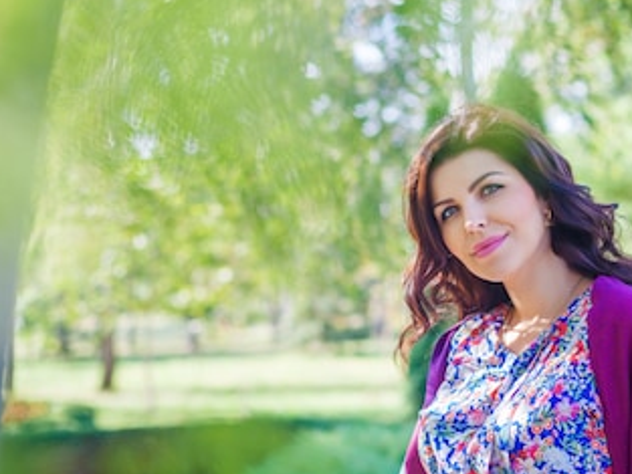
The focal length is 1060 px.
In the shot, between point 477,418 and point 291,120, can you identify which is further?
point 477,418

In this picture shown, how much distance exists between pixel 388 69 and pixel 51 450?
386cm

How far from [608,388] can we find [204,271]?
8.35 meters

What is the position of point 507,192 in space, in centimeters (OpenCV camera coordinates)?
(41, -9, 223)

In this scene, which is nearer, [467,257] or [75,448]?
[75,448]

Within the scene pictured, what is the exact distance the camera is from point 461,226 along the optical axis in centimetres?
226

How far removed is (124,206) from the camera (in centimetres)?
132

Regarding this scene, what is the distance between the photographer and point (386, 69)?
180 inches

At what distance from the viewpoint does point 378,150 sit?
235 inches

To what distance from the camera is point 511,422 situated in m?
2.01

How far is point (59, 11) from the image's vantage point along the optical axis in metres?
0.89

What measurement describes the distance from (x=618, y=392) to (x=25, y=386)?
1.06 meters

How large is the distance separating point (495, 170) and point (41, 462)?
168cm

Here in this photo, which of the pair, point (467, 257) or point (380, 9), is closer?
point (380, 9)

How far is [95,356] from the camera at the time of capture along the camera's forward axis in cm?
161

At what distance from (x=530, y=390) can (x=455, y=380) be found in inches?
12.1

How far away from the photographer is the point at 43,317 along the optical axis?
8.35 feet

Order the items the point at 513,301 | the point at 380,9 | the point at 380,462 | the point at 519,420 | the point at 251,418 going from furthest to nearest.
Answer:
the point at 380,462, the point at 513,301, the point at 519,420, the point at 380,9, the point at 251,418

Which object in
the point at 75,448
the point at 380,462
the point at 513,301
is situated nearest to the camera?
the point at 75,448

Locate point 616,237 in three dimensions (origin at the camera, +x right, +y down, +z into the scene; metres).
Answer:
(0.69, 0.00, 2.39)

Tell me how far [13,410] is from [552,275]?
52.0 inches

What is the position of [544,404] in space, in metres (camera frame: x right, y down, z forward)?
(0.43, 0.32, 1.98)

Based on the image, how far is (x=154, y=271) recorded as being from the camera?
921 cm
